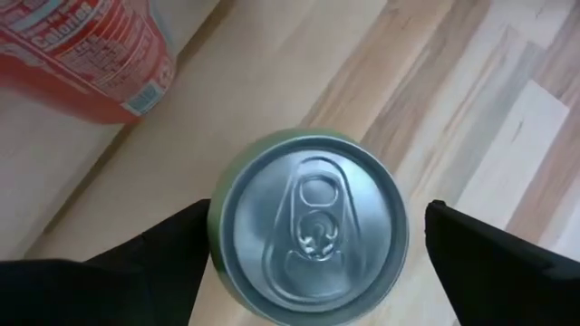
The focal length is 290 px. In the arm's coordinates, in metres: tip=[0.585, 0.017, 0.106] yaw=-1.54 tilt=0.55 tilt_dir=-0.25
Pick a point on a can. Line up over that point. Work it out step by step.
Can: at (309, 225)
Going straight down, the gripper lands at: (320, 214)
Offset right in the picture ≈ -0.010 m
Offset up in the picture ≈ -0.004 m
Picture right, in the arm's axes = (cos(yaw), sin(yaw)) = (cos(-1.54), sin(-1.54)) = (0.031, -1.000)
Picture up, in the arm's axes = (-sin(yaw), cos(yaw)) = (1.000, 0.031)
Move = offset right * picture right + offset up * picture up = -0.010 * (0.031, -1.000) + (-0.004) * (1.000, 0.031) = (-0.004, 0.010) m
New position = tip + move = (0.585, 0.017) + (-0.004, 0.010) = (0.581, 0.027) m
Length of the move = sqrt((-0.004)^2 + 0.010^2) = 0.011 m
Lined up to begin with (within 0.02 m)? 0.011 < 0.02, so yes
